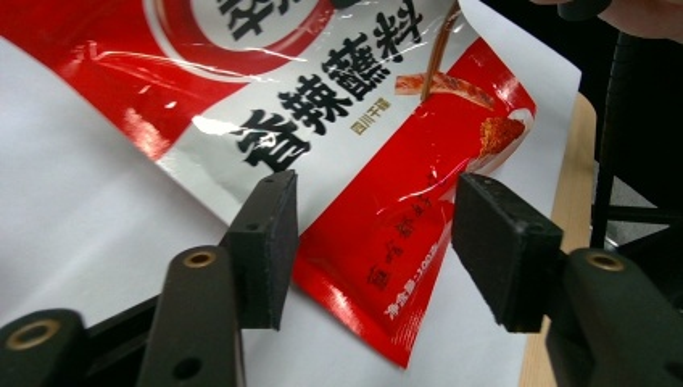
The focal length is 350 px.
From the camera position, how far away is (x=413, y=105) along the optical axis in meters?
0.182

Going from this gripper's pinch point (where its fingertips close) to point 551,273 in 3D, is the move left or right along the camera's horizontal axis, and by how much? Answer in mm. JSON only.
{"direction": "right", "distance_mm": 36}

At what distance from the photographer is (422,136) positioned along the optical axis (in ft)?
0.587

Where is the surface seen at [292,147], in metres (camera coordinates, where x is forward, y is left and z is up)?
(0.152, 0.021, 0.020)

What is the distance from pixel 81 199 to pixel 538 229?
6.06 inches

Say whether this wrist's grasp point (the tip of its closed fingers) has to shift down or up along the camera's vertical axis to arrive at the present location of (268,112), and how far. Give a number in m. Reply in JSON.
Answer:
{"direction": "up", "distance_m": 0.038}

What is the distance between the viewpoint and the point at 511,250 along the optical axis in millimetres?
77

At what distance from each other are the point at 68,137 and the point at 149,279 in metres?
0.070

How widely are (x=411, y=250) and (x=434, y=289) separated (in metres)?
0.022

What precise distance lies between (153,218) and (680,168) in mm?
1328

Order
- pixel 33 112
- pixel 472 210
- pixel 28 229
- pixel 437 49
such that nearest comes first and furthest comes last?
pixel 472 210
pixel 28 229
pixel 33 112
pixel 437 49

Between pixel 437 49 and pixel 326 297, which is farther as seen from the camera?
pixel 437 49

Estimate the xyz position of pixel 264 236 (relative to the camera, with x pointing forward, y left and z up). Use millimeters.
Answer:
(73, 16, -9)

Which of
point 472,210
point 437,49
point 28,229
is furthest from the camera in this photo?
point 437,49

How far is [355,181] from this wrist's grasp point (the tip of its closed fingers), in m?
0.048

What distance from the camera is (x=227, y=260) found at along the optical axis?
69 millimetres

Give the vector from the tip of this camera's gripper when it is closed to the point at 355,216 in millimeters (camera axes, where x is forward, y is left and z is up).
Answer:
(43, 4, -8)

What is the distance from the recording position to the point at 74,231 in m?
0.127

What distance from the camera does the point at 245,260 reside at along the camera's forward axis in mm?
74

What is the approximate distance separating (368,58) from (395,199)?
0.244 feet

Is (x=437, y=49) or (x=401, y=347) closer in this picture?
(x=401, y=347)

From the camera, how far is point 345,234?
0.152 metres

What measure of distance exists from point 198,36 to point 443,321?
0.165m

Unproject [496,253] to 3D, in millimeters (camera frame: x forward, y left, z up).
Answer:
(83, -37, -14)

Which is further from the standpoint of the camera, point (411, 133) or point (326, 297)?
point (411, 133)

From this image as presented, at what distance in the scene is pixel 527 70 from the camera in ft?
0.939

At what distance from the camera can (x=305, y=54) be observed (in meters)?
0.168
